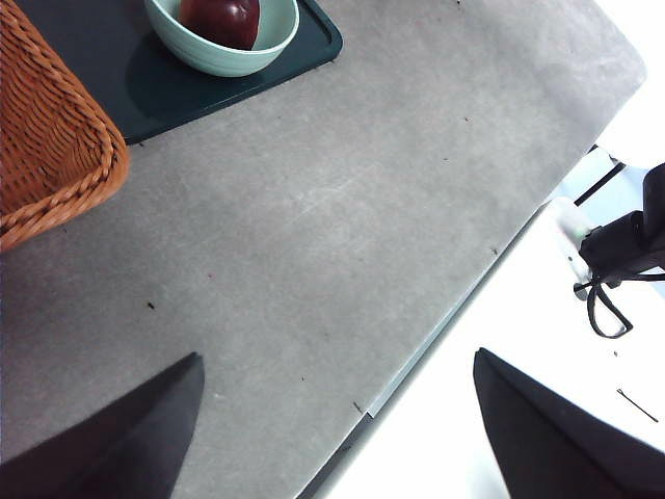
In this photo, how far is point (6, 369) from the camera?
0.851 ft

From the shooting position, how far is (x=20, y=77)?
0.279 metres

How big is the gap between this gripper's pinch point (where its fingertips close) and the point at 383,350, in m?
0.251

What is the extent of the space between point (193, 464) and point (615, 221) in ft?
1.516

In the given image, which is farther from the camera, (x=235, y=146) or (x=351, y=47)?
(x=351, y=47)

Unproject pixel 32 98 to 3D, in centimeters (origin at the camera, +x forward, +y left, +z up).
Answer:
(28.0, 18.2, 9.0)

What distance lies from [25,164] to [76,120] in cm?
5.6

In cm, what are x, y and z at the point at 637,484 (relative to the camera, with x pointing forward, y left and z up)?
(6.7, -4.2, -3.3)

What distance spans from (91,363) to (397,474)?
21.4cm

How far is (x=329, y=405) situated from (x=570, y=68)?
619mm

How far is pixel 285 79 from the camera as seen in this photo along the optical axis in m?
0.432

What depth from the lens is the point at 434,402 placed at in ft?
1.213

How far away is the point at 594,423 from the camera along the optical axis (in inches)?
3.31

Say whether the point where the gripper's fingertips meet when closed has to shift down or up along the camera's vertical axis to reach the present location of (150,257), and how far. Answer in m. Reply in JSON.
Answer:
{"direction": "up", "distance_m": 0.025}

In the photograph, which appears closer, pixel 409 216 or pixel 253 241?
pixel 253 241

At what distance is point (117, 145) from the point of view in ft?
0.888

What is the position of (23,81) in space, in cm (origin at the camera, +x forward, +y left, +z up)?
(27.8, 18.7, 10.0)

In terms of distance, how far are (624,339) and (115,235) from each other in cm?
49.8

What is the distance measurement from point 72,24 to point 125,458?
0.377 m

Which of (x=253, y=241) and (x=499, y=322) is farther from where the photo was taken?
(x=499, y=322)

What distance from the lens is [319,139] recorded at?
0.424 meters

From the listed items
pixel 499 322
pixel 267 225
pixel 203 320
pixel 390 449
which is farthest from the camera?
pixel 499 322

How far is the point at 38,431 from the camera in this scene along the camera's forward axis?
0.837ft

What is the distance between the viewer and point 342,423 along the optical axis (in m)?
0.330

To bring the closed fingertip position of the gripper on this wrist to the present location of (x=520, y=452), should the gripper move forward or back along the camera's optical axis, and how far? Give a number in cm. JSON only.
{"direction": "back", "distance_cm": 2.7}

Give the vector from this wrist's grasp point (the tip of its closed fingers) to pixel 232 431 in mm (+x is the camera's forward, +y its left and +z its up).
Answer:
(174, 69, -85)

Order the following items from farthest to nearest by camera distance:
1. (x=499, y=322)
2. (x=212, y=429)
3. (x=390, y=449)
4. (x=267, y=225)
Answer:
(x=499, y=322) > (x=267, y=225) > (x=390, y=449) > (x=212, y=429)
